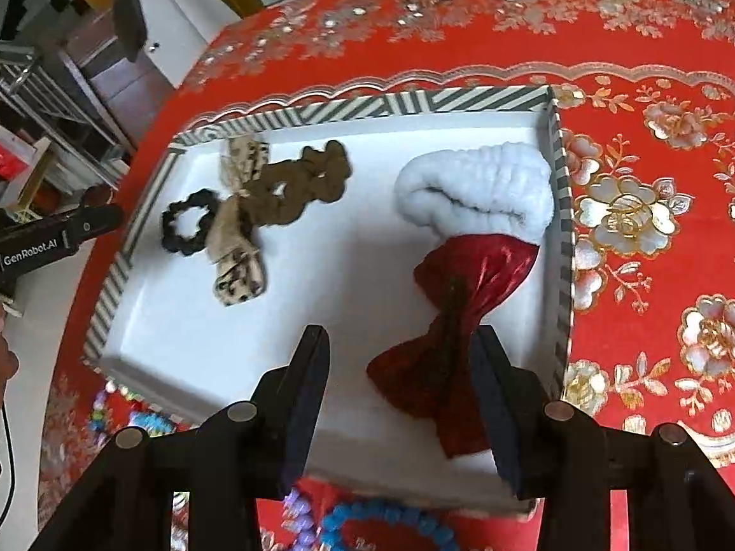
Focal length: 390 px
**Question:** Which vertical edge of the picture, left or right, is furthest from the fluffy white scrunchie?
**Answer:** Left.

**Question:** Suppose the image is a map with north at the top. Is the fluffy white scrunchie north of the red velvet bow?
**Answer:** Yes.

**Question:** Cropping away the lower part of the picture bit by bit, which of the red velvet bow or the fluffy white scrunchie is the last to remain?
**Answer:** The fluffy white scrunchie.

**Question:** Is the fluffy white scrunchie more or less of a hazard to an arm working on the right side of the view than to one on the left?
**Answer:** More.

